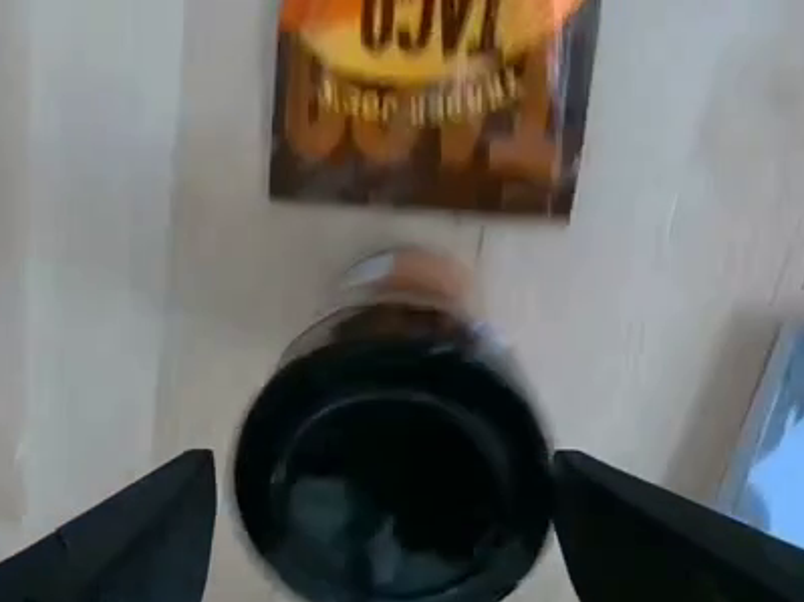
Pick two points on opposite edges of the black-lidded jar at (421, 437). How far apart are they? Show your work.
Real span ≈ 4.8 cm
Edges: (242, 523), (522, 389)
Span in pixels = √((522 - 242)² + (523 - 389)²) = 310 px
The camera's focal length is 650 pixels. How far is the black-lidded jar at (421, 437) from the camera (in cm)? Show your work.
Depth = focal length · real span / span in pixels = 650 · 4.8 / 310 = 10.1 cm
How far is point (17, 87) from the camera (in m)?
0.18
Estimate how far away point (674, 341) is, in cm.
17.5
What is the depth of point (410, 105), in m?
0.16
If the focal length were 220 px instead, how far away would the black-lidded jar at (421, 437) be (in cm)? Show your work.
Depth = focal length · real span / span in pixels = 220 · 4.8 / 310 = 3.4 cm
